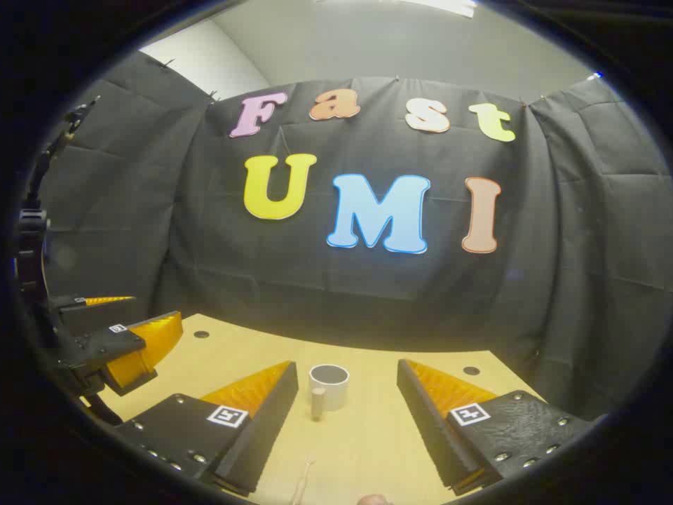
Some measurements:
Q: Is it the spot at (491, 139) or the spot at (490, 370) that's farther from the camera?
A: the spot at (491, 139)
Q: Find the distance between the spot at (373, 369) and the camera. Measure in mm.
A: 531 mm
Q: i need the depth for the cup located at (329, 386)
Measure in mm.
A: 341 mm
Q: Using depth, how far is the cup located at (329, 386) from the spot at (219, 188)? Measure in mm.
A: 936 mm
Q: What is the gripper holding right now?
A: Nothing
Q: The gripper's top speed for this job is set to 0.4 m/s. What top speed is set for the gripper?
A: The gripper's top speed is set to 0.4 m/s.
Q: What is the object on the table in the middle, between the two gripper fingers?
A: A white mug
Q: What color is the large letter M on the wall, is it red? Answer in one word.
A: Blue
